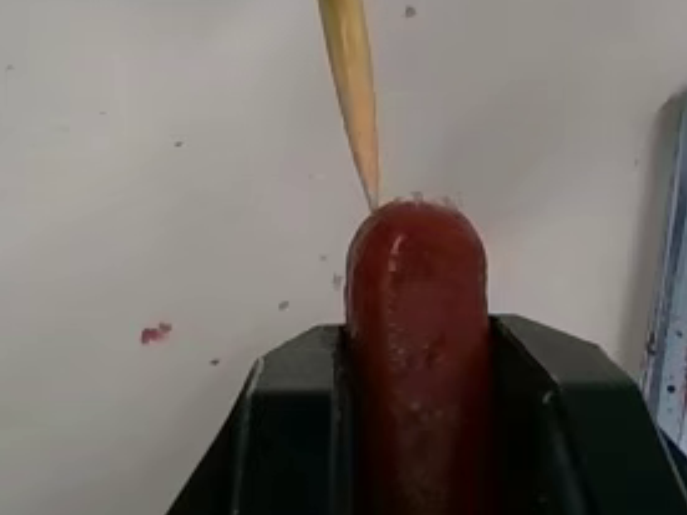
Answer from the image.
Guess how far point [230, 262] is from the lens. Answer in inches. Roughly 7.3 inches.
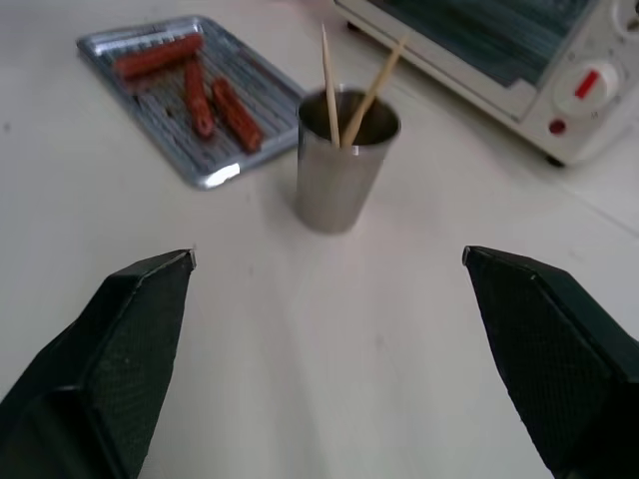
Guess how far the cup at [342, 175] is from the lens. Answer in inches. Roughly 9.6 inches.
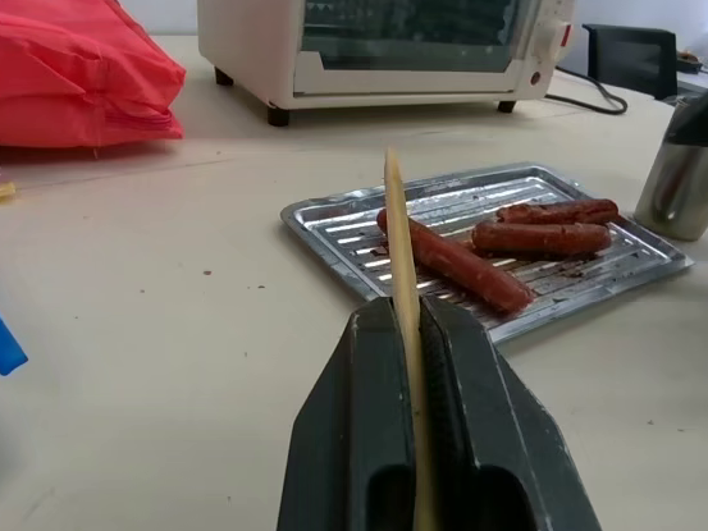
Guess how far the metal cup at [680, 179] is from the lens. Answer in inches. Roughly 13.2 inches.
